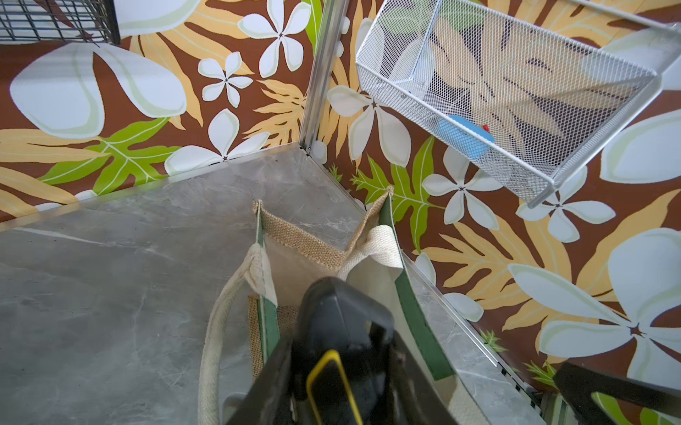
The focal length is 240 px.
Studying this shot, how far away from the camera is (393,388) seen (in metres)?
0.066

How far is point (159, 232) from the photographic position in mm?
392

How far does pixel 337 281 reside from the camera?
0.081 m

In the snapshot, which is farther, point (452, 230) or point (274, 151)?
point (274, 151)

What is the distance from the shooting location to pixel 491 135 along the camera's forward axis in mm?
318

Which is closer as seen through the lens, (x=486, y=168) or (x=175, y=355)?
(x=486, y=168)

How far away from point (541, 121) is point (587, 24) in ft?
0.314

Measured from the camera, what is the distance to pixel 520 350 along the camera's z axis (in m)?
0.449

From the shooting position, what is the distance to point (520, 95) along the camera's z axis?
316 millimetres

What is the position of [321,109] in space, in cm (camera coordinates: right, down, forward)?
(-4.5, -24.0, 60.8)

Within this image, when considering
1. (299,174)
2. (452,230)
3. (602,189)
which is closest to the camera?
(602,189)

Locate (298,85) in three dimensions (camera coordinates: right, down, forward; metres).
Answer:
(-0.093, -0.269, 0.549)

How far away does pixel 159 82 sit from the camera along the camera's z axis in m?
0.367

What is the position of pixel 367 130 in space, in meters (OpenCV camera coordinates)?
(0.064, -0.166, 0.529)

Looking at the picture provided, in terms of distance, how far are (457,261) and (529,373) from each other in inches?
9.11

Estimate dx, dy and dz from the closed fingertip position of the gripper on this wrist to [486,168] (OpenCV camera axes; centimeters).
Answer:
(16.1, -9.3, 16.4)

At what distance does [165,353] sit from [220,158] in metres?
0.370

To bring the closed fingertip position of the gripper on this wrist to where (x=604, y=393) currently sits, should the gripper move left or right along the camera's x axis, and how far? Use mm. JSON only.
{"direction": "right", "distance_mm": 142}

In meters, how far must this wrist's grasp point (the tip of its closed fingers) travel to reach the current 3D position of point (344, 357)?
0.022

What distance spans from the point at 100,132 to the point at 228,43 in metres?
0.234

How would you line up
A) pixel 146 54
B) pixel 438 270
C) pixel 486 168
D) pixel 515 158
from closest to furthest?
pixel 515 158 → pixel 486 168 → pixel 146 54 → pixel 438 270

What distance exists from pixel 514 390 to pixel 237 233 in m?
0.548

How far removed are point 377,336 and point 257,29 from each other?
0.492 metres

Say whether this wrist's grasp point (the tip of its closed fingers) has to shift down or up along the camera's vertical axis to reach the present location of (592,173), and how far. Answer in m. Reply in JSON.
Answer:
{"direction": "up", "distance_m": 0.093}

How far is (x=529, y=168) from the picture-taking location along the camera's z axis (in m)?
0.214

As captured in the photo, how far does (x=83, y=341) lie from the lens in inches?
11.32

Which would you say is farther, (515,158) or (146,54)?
(146,54)
